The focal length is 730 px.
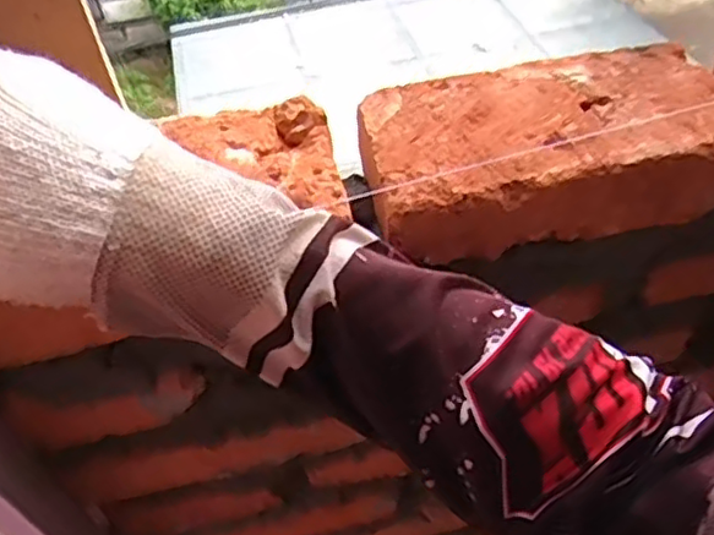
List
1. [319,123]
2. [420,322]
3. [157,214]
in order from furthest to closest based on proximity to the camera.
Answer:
1. [319,123]
2. [420,322]
3. [157,214]

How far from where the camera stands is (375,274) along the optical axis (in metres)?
0.271

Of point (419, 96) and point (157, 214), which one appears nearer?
point (157, 214)

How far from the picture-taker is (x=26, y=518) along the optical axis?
392mm

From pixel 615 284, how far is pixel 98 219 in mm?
313

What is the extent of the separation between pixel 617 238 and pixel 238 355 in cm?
22.8

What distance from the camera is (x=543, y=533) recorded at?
30.6 cm

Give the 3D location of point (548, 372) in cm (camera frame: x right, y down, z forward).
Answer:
(7.7, 4.2, 28.5)

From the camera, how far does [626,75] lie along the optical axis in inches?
16.01

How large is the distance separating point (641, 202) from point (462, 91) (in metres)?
0.115

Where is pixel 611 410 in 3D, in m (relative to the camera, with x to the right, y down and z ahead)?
(0.105, 0.059, 0.290)

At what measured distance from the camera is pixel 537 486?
11.70 inches

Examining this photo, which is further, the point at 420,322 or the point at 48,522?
the point at 48,522

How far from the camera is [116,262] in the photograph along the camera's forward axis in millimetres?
239

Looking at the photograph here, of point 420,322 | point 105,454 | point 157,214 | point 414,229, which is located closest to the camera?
point 157,214

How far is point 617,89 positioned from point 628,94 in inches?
0.43

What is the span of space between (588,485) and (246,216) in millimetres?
177

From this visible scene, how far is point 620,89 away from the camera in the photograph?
396mm

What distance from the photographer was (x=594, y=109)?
38.5 centimetres

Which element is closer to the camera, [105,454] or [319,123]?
[319,123]

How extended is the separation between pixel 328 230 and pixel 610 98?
210 millimetres

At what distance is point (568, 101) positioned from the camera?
1.296ft

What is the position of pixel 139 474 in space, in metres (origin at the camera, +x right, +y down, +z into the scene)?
(-0.131, 0.127, 0.459)
